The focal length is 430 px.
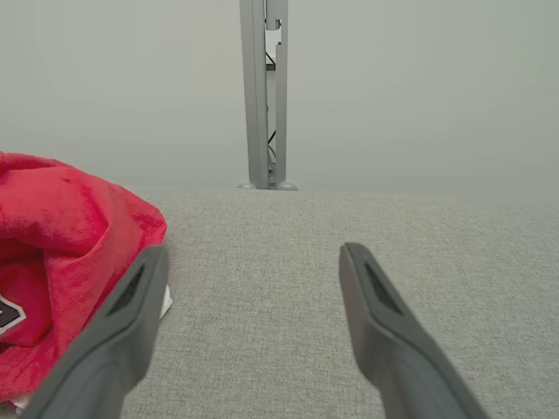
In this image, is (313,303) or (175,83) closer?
(313,303)

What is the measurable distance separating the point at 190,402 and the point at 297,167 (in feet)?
1.857

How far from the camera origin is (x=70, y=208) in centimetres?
21.5

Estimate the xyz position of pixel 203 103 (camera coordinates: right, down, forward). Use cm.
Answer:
(-12.5, -17.3, 69.2)

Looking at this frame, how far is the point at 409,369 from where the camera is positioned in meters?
0.074

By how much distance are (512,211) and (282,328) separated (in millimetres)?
275

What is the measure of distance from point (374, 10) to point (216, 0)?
22.8 centimetres

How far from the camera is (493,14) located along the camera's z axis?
0.612m

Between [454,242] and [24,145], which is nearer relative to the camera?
[454,242]

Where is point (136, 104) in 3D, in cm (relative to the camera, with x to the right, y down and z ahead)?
(-23.7, -17.4, 69.6)

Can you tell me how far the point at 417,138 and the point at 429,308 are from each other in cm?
47.9

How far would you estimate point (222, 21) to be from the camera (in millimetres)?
632

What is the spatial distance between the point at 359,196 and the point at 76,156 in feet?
1.786

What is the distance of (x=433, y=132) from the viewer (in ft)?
2.292

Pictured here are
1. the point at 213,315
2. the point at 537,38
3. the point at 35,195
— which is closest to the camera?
the point at 35,195

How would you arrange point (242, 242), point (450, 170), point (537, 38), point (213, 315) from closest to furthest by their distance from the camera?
1. point (213, 315)
2. point (242, 242)
3. point (537, 38)
4. point (450, 170)

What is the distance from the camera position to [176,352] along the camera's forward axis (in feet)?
0.778

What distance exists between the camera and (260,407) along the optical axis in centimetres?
20.9

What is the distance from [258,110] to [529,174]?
0.452m

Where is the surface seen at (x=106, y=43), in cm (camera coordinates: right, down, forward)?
(-27.0, -26.0, 65.2)

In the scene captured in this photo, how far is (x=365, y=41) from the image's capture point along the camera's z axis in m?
0.642

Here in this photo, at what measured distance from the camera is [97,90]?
68.8 centimetres
